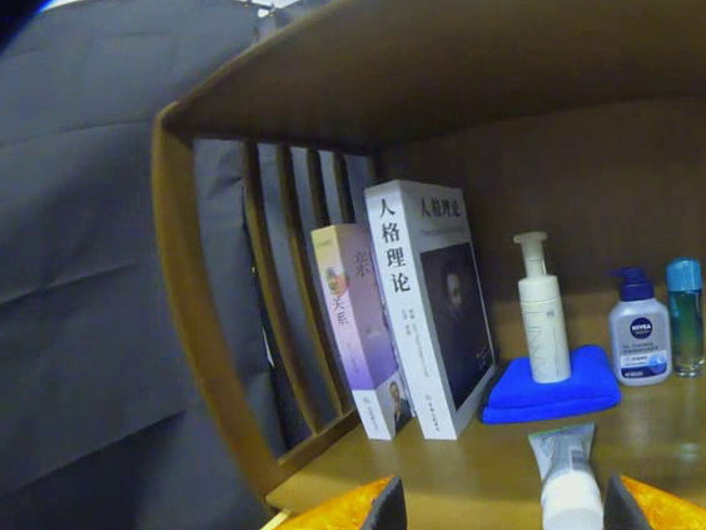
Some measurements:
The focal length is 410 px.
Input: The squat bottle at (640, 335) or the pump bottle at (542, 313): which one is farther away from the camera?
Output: The pump bottle
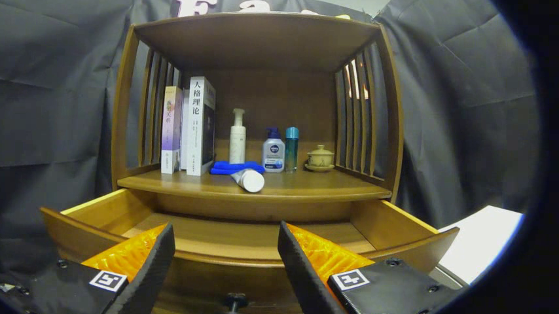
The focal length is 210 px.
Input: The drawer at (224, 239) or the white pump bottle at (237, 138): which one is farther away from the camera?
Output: The white pump bottle
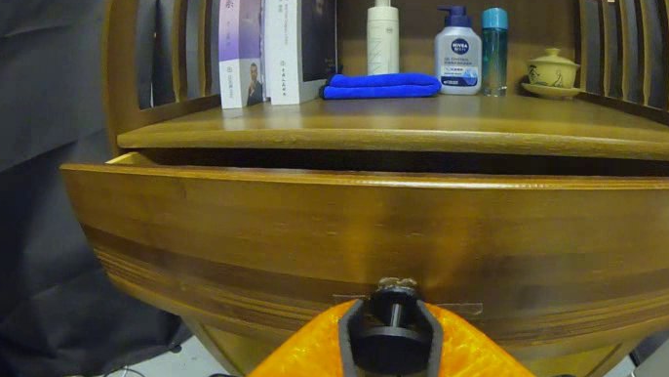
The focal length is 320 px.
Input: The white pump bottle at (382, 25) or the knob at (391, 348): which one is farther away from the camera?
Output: The white pump bottle
